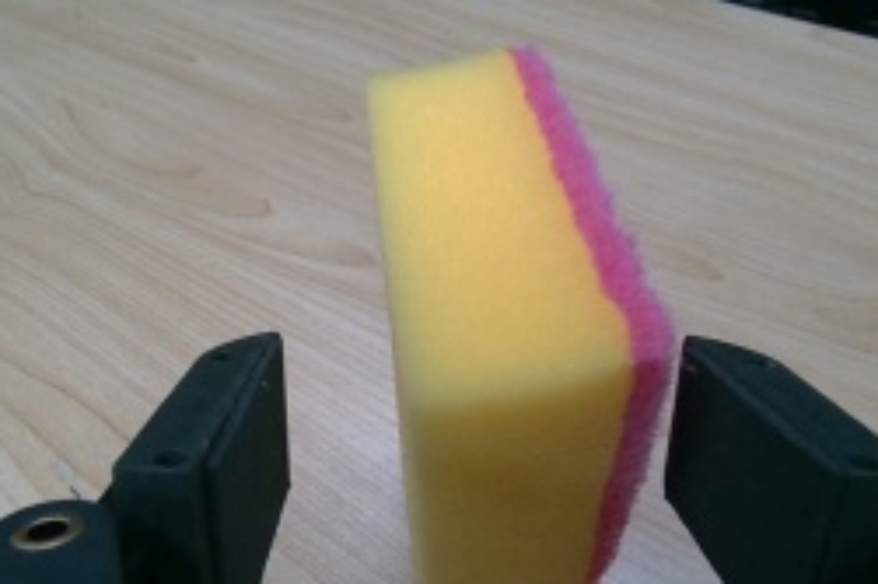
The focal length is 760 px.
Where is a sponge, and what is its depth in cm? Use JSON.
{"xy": [536, 340], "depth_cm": 8.0}
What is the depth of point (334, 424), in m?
0.213
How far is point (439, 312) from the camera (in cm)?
8.5
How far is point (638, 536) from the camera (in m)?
0.183
